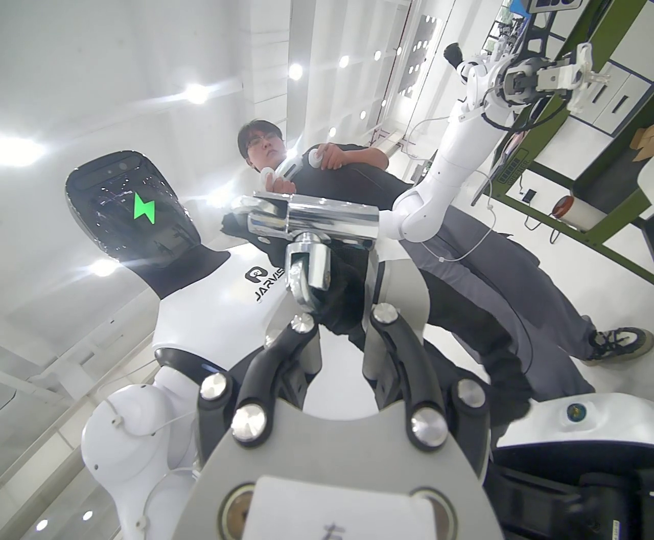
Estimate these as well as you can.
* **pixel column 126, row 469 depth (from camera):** 271 mm
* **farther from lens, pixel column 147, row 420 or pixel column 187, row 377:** Pixel column 187, row 377
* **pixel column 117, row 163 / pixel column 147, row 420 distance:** 408 mm
